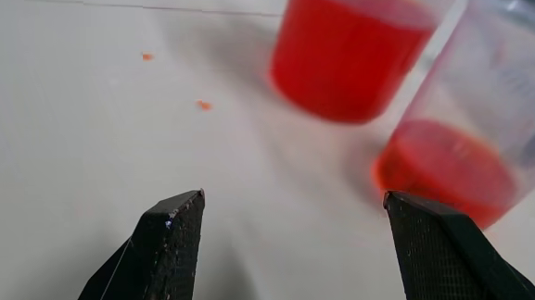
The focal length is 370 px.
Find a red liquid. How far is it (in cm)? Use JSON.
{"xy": [352, 36], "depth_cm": 19.7}
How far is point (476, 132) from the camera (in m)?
0.15
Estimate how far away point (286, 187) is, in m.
0.19
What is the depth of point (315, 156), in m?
0.21
